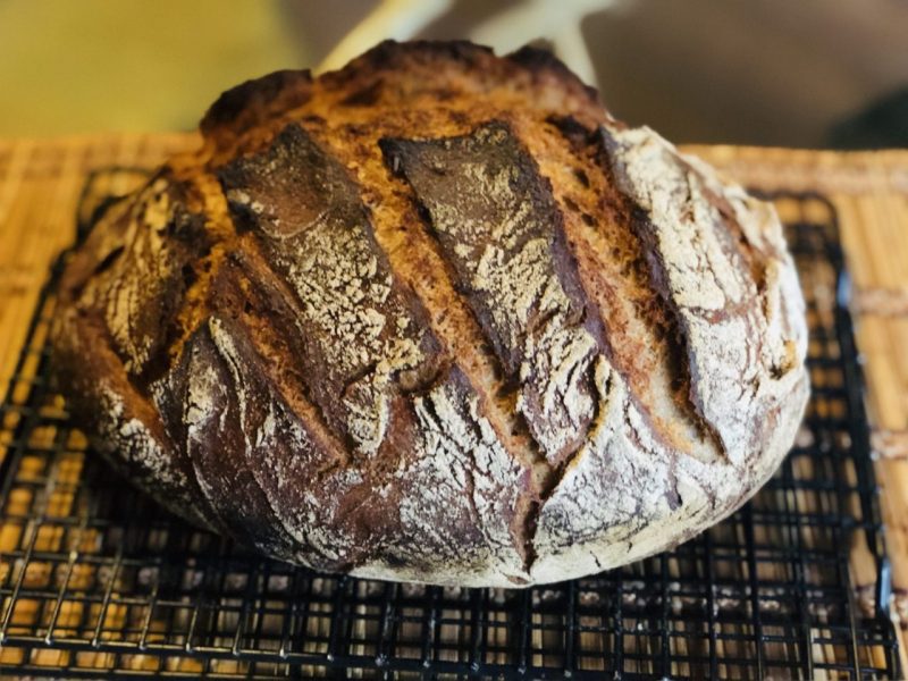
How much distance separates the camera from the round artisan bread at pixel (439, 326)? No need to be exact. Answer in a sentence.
The camera sees the round artisan bread at pixel (439, 326) at a depth of 38 cm.

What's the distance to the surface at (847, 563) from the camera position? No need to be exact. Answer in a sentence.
The surface at (847, 563) lies at roughly 45 cm from the camera.

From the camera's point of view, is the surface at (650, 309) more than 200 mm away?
Yes.

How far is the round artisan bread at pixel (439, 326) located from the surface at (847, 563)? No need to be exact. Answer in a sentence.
The actual distance between the round artisan bread at pixel (439, 326) and the surface at (847, 563) is close to 19 cm.

